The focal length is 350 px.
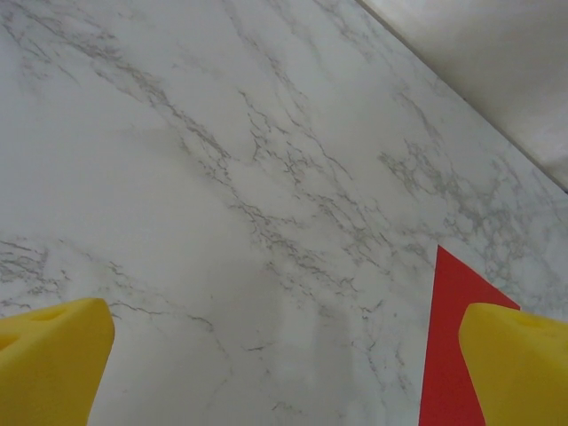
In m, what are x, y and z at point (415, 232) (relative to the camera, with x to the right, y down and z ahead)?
(0.135, 0.022, 0.351)

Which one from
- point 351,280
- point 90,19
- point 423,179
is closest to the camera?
point 90,19

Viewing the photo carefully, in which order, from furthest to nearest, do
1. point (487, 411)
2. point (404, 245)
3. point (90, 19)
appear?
point (404, 245) → point (90, 19) → point (487, 411)

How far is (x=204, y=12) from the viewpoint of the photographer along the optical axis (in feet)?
0.829

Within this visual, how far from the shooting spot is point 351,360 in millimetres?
268

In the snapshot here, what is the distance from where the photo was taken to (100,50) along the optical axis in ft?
0.668

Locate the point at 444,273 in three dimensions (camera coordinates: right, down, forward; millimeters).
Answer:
(171, 66, 366)

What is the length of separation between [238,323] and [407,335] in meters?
0.174

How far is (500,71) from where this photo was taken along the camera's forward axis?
439 millimetres

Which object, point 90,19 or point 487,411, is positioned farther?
point 90,19

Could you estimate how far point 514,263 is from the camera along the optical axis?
0.473 meters

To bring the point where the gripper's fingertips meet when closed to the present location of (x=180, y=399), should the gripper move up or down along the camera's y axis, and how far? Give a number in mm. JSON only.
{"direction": "down", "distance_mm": 75}

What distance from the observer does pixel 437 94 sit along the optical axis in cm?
43.7

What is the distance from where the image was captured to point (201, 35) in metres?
0.247

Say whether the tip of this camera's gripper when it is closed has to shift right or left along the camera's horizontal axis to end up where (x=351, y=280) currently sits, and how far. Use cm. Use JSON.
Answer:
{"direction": "right", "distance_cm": 5.6}

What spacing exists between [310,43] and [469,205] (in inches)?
10.92

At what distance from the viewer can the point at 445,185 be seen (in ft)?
1.329

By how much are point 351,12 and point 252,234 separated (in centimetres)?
27.2

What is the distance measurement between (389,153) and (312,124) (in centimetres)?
10.0

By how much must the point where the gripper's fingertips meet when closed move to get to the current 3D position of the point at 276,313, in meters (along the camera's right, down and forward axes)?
(-0.005, 0.040, 0.142)

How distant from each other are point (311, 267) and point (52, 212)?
16.9cm

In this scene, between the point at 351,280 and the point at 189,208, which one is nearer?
the point at 189,208

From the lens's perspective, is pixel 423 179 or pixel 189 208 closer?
pixel 189 208

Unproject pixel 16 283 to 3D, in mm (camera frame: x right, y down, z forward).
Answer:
(-124, 33, 160)

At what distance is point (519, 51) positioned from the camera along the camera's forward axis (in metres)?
0.408

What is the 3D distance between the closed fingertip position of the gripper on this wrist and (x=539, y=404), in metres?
0.057

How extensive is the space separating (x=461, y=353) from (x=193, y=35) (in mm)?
384
